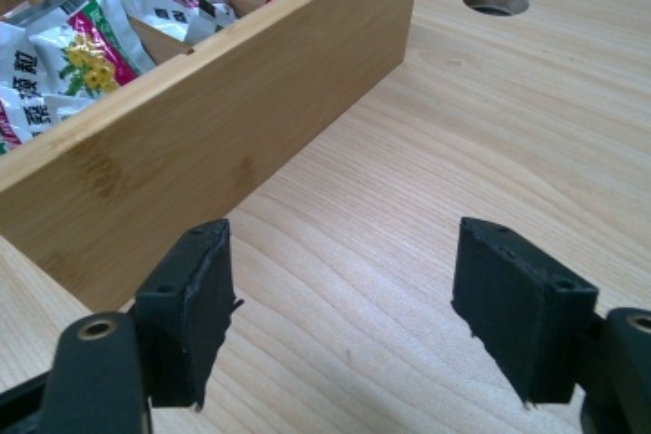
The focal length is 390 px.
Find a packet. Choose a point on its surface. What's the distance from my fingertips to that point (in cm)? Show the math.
Where the fingertips would meet: pixel (341, 239), depth ≈ 11.2 cm
Packet: pixel (85, 40), depth ≈ 14.4 cm
Ahead = object depth − fingertip depth = 14.4 − 11.2 = 3.2 cm
Right of the fingertips ≈ -9.1 cm
Down from the fingertips ≈ -7.2 cm
Total distance = √(ahead² + right² + down²) = √(3.2² + (-9.1)² + (-7.2)²) = 12.0 cm
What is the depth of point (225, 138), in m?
0.16
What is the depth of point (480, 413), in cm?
13.3
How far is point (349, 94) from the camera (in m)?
0.22
